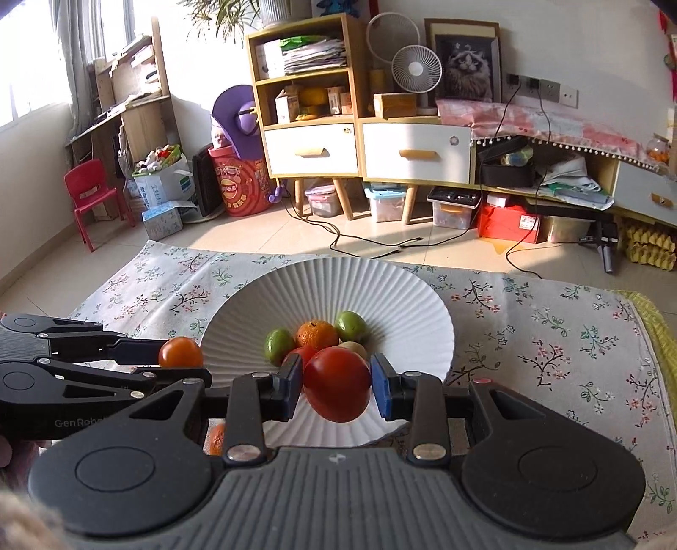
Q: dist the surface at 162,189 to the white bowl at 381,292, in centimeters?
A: Best guess: 149.4 centimeters.
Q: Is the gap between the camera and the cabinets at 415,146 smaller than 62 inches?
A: Yes.
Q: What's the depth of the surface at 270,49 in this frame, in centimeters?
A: Estimated at 87.1 centimeters.
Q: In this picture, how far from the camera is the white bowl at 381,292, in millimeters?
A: About 294 millimeters.
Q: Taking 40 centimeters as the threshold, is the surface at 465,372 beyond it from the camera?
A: No.
